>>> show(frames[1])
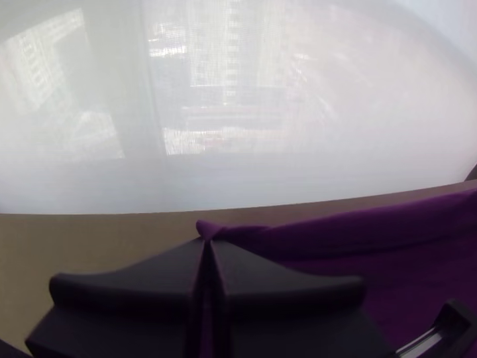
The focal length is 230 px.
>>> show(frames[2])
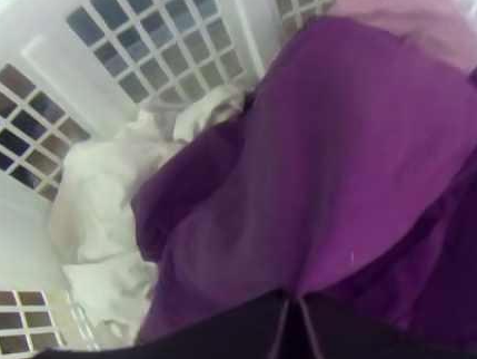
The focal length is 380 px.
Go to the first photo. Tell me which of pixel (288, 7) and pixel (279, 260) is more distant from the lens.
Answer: The farther one is pixel (288, 7).
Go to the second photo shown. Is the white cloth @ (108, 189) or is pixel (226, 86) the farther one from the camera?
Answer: Pixel (226, 86) is more distant.
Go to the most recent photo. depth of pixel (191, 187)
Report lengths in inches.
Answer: I'd say 11.4 in.
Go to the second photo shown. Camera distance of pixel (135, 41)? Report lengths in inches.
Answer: About 10.7 in.
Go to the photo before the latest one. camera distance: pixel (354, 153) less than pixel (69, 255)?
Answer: No
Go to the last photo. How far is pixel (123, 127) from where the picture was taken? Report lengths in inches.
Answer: 12.4 in or so.
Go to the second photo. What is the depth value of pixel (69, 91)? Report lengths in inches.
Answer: 10.8 in or so.
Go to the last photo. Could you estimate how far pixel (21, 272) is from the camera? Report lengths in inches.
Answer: Pixel (21, 272) sits about 12.2 in away.
